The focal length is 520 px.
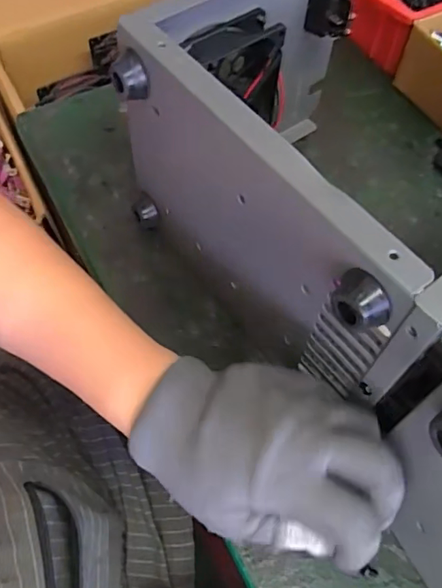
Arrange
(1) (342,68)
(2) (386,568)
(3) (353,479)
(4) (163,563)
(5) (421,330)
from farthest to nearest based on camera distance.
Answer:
(1) (342,68), (4) (163,563), (2) (386,568), (3) (353,479), (5) (421,330)

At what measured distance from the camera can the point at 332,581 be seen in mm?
277

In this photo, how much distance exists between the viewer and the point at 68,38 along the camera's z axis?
0.808 m

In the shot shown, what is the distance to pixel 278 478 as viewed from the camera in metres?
0.230

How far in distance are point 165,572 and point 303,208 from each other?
347mm

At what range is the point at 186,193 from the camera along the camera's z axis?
0.329 metres

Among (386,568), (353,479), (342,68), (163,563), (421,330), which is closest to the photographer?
(421,330)

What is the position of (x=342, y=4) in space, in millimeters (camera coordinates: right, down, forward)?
(77, -186, 366)

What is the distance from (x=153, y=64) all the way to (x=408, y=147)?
0.273m

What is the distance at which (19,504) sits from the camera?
11.93 inches

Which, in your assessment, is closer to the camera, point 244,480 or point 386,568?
point 244,480

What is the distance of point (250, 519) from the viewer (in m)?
0.241

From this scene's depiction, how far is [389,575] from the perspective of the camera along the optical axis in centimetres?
28.1

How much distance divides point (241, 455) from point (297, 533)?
46 millimetres

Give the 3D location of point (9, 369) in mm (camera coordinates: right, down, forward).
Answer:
(-193, 71, 453)

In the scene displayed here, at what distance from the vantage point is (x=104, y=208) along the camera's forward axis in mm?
412

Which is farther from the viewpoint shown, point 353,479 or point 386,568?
point 386,568

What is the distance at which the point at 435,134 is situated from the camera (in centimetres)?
46.8

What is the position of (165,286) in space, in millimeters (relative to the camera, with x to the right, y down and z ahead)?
(-42, -3, 377)

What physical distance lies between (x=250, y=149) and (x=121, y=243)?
18.4cm

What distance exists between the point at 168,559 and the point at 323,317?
293mm

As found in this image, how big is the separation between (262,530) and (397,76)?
42.0 cm
